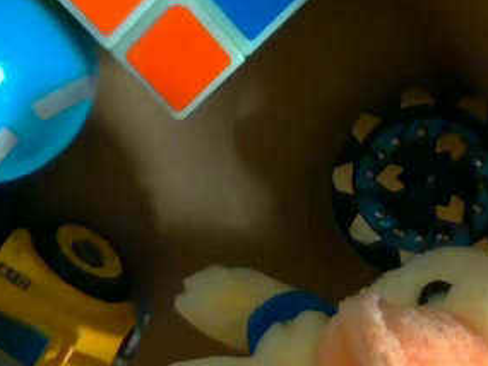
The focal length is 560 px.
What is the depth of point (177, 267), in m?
0.186
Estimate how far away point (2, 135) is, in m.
0.115
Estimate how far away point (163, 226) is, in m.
0.179
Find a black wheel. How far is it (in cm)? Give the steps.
Position in the image: (81, 255)
Edge pixels: (37, 228), (130, 290)
Apparent size = √((130 - 37)² + (290 - 228)²) = 112 px
Real size ≈ 3.2 cm
Depth = focal length · real size / apparent size = 560 · 3.2 / 112 = 16.0 cm
